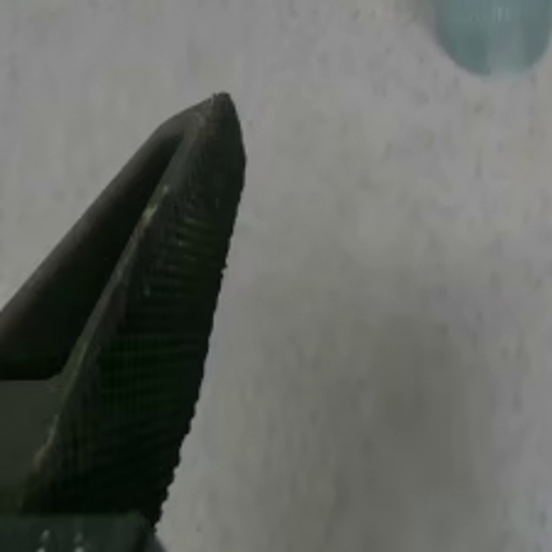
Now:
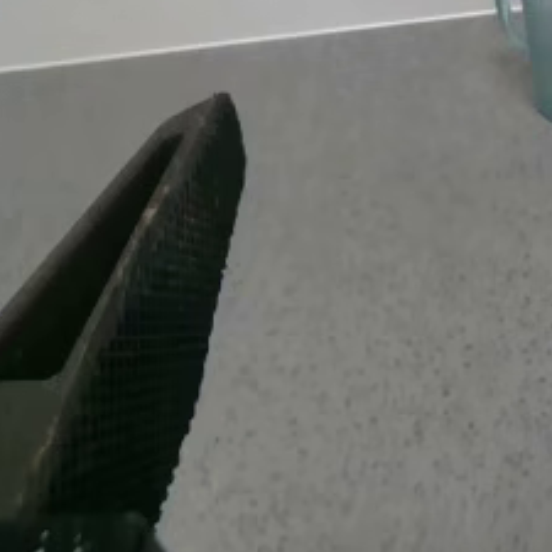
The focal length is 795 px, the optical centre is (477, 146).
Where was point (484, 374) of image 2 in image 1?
[403, 425]
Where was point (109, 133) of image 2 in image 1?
out of view
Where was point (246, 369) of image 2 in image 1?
hidden
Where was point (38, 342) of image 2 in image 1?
on the gripper
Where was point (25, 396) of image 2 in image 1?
on the gripper
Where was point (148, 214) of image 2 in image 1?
on the gripper
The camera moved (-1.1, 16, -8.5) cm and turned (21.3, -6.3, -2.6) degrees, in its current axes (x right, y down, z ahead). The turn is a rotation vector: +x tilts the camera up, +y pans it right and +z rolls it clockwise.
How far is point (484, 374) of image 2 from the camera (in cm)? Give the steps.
Match in image 1: (403, 425)
Lens distortion: small
With the camera's turn undone = (403, 425) rotated by (-21.3, 6.3, 2.6) degrees = (461, 822)
Disparity in y = 822 - 374 = 448 px
Pixels from centre = 822 - 146 = 676 px
Depth = (focal length × move down - pixels from centre × move ahead) / disparity = (795 × 16 - 676 × (-8.5)) / 448 = (12720 - (-5746)) / 448 = 18466 / 448 = 41.2 cm
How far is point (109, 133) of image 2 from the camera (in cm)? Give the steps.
Match in image 1: out of view, so can't triangulate
Estimated depth ≈ 64.9 cm
